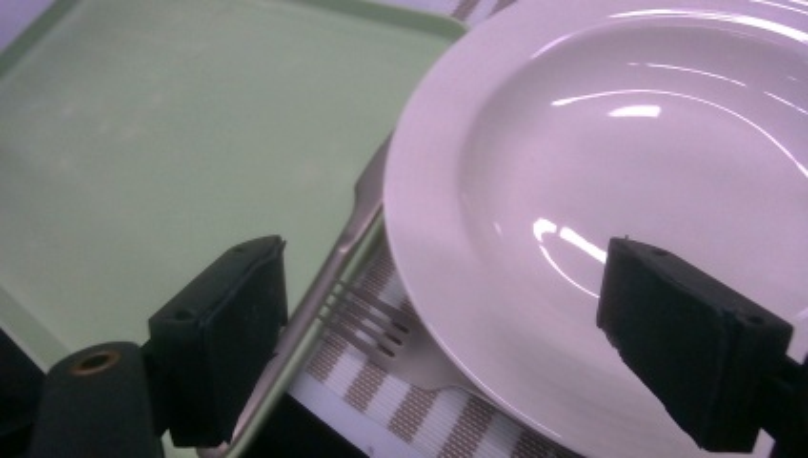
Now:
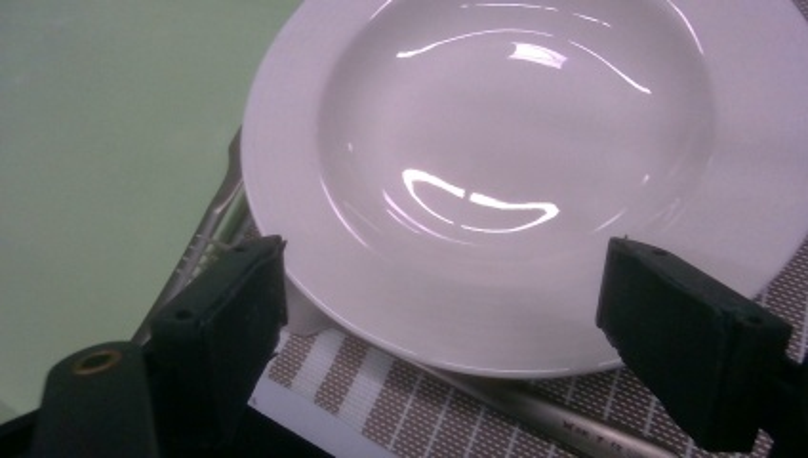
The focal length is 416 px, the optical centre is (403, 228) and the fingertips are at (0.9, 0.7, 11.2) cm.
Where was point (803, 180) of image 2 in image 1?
out of view
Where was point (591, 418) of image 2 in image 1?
out of view
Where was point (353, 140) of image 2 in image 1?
[489, 182]
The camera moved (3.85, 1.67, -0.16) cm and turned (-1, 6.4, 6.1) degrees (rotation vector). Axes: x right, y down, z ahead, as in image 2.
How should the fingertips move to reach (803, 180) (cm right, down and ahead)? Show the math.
In image 1: out of view, so can't triangulate
Estimated depth ≈ 12.4 cm
Right of the camera = (x - centre x) · depth / focal length = (803 - 403) · 12.4 / 416 = 11.9 cm
Down from the camera = (y - centre y) · depth / focal length = (180 - 228) · 12.4 / 416 = -1.4 cm
From the fingertips = (right, down, depth) - fingertips = (11.9, -1.4, 12.4) - (0.9, 0.7, 11.2) = (11.0, -2.1, 1.2) cm
Would the fingertips close on that exact spot? no
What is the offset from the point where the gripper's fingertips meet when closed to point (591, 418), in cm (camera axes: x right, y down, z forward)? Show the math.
In image 1: out of view, so can't triangulate
Estimated depth ≈ 14.0 cm
Right of the camera = (x - centre x) · depth / focal length = (591 - 403) · 14.0 / 416 = 6.3 cm
Down from the camera = (y - centre y) · depth / focal length = (418 - 228) · 14.0 / 416 = 6.4 cm
From the fingertips = (right, down, depth) - fingertips = (6.3, 6.4, 14.0) - (0.9, 0.7, 11.2) = (5.4, 5.7, 2.8) cm
Would the fingertips close on that exact spot? no
